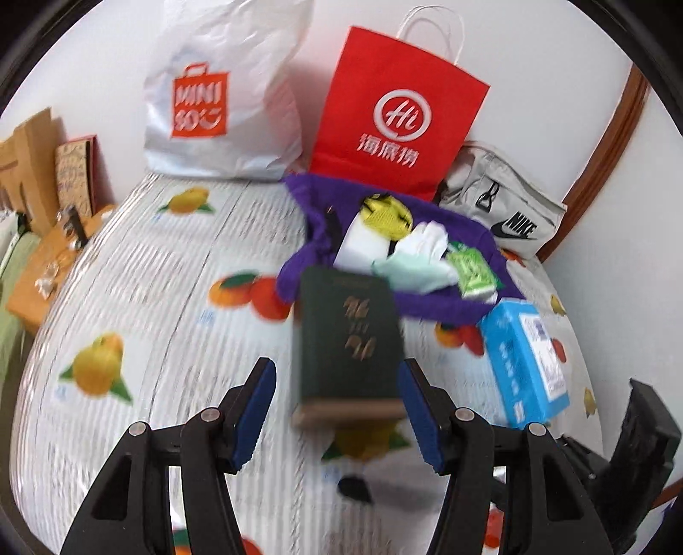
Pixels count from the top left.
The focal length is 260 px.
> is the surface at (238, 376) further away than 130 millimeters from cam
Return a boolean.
true
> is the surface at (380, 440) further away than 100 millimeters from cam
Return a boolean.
true
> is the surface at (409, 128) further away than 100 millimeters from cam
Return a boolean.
true
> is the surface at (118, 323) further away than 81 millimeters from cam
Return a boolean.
true
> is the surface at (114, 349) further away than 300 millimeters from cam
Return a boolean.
false
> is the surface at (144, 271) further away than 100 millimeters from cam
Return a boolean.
true
